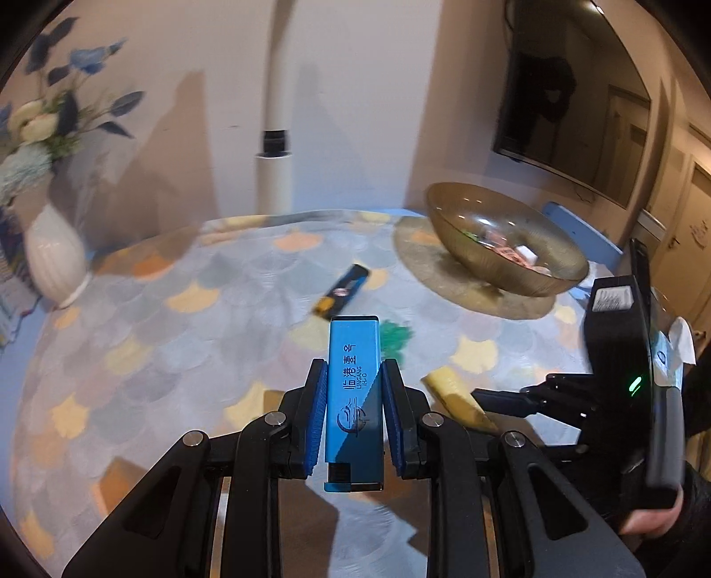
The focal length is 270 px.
What is the direct line distance between the spot at pixel 349,382 and the spot at pixel 297,349? [m] Tell me briefly.
Answer: About 0.123 m, straight-line.
i need the depth for the spot at pixel 454,189
[m] Tell me briefly.
Answer: Roughly 0.395 m.
Next, the distance between the spot at pixel 321,387 and the spot at pixel 462,164. [m] Tell me briefly.
Answer: Somewhere around 0.527 m.
Looking at this photo, would you say the spot at pixel 297,349 is nearer to the camera than the spot at pixel 462,164? True or false?
Answer: True
Work out which of the spot at pixel 440,162 and the spot at pixel 321,387 is closer to the camera. Answer in a sentence.
Answer: The spot at pixel 321,387 is closer.
